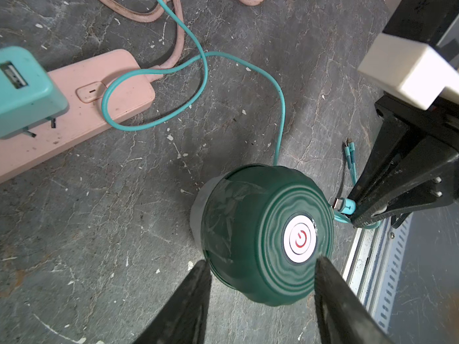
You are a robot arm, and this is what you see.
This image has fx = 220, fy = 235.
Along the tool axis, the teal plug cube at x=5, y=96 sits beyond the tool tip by 4 centimeters.
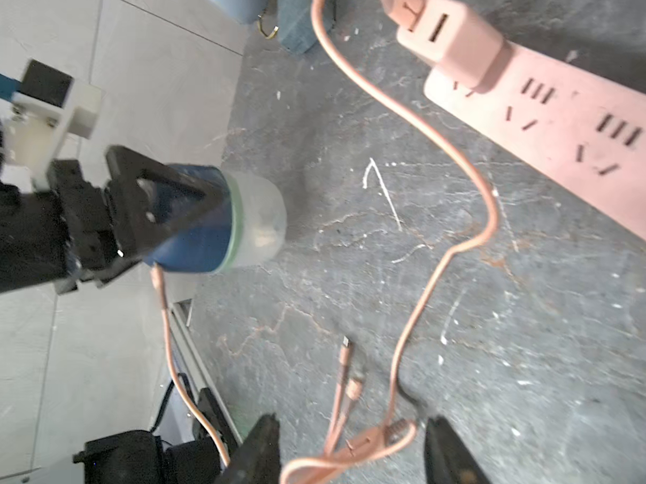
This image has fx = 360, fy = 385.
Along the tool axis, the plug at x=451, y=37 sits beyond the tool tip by 12 centimeters.
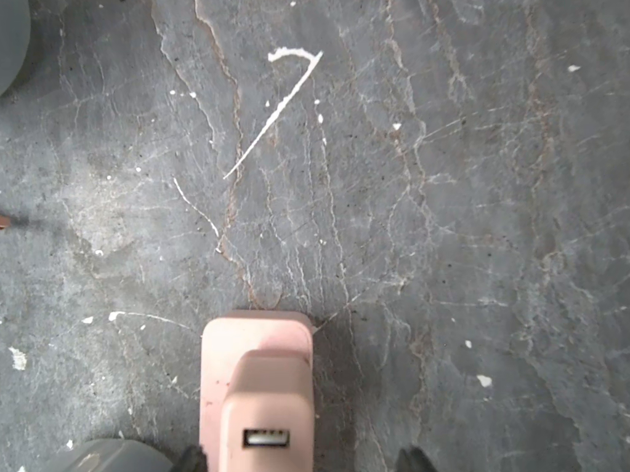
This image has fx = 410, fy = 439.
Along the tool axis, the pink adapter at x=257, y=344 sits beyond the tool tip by 6 centimeters.
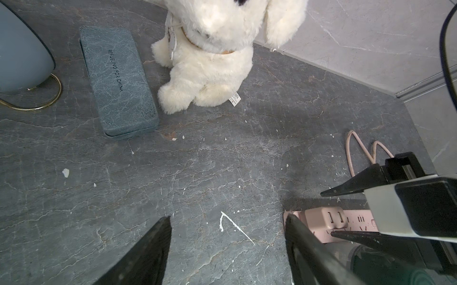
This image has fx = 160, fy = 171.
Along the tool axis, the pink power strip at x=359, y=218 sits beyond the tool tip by 13 centimeters.
